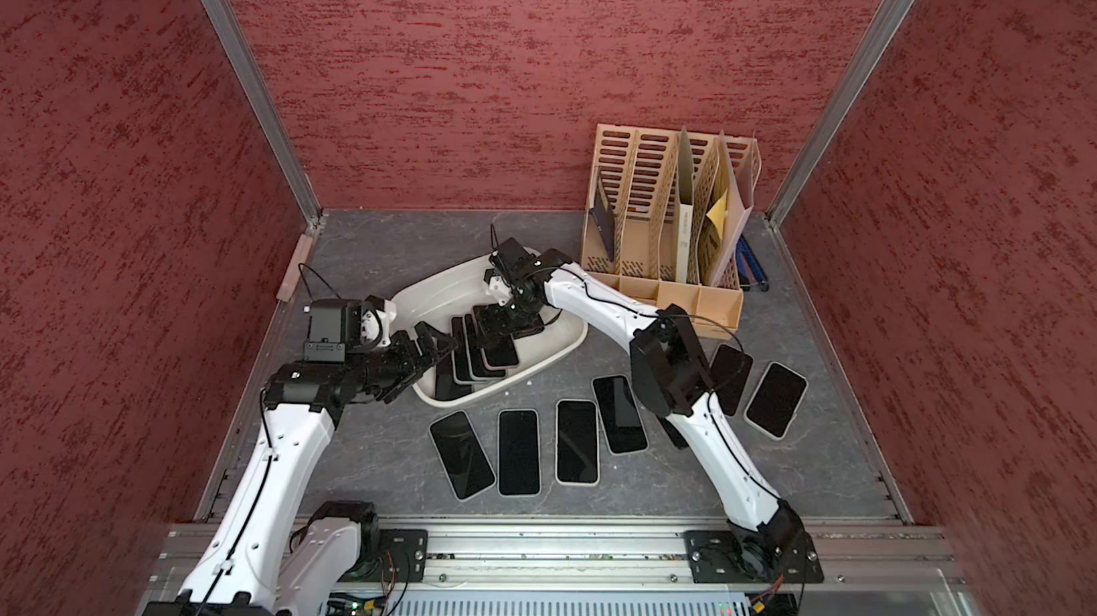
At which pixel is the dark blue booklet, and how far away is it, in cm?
(602, 213), 113.5 cm
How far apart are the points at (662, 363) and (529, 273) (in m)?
0.245
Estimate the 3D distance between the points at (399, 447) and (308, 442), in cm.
40.0
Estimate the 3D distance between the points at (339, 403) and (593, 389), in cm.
51.7
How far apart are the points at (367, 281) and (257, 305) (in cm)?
22.8
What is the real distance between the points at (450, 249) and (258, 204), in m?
0.421
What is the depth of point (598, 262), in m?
1.134
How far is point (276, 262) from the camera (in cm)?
110.2
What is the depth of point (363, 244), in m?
1.171
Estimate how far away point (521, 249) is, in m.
0.842
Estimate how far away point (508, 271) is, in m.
0.829
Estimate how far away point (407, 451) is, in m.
0.860
